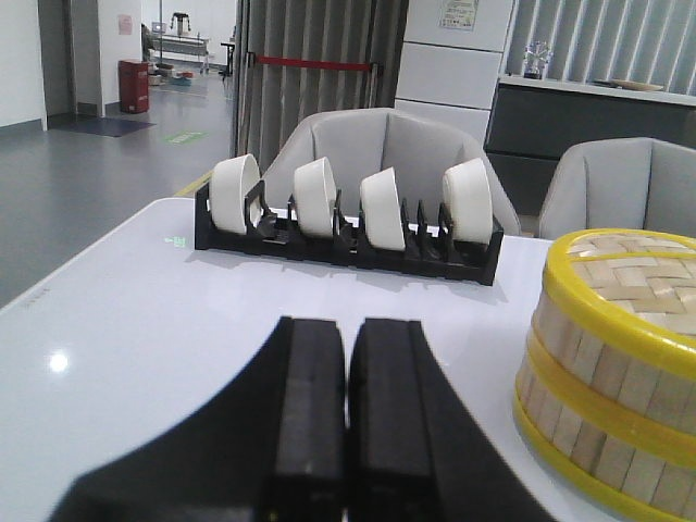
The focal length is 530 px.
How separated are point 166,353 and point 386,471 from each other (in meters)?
0.452

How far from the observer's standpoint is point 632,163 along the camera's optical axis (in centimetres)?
107.7

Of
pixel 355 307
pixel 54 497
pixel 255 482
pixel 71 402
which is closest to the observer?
pixel 255 482

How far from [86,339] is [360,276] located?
1.070 feet

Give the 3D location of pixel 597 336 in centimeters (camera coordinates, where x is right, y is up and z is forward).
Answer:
(16.3, -6.5, 35.2)

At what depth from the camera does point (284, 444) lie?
0.075 metres

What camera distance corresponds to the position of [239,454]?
2.74 inches

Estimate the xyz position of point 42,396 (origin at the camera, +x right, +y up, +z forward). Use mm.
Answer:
(-235, -123, 414)

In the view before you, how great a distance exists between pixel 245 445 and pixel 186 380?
16.14 inches

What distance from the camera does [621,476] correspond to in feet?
1.169

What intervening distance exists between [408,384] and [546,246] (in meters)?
0.859

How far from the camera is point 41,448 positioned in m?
0.364

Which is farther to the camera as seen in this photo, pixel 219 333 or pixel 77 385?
pixel 219 333

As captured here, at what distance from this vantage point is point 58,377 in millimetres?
437

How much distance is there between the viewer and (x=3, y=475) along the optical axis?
338mm

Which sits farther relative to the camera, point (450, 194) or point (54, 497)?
point (450, 194)

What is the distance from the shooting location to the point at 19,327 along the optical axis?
498 millimetres

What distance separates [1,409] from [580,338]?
1.376ft

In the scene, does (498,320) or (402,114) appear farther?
(402,114)

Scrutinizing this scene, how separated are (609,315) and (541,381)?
90 millimetres

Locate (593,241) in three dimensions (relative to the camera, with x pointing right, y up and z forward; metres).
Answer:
(0.202, -0.004, 0.443)

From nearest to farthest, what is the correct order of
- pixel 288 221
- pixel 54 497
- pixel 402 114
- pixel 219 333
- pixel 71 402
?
pixel 54 497
pixel 71 402
pixel 219 333
pixel 288 221
pixel 402 114

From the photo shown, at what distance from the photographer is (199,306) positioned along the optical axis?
0.573 metres
